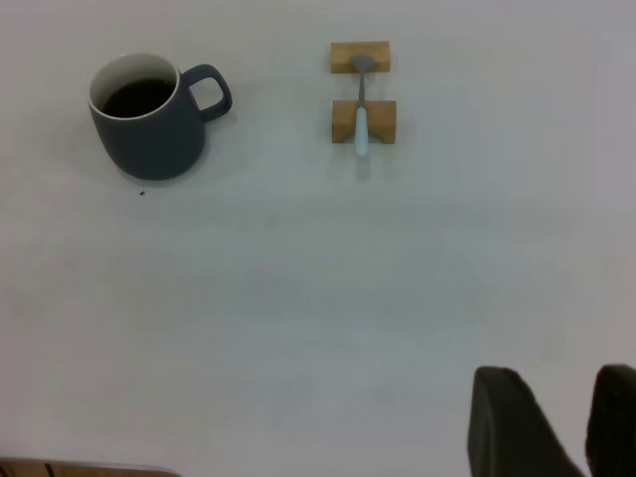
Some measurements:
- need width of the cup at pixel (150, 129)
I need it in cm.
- 10.7 centimeters.
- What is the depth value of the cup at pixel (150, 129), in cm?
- 52.5 centimeters.
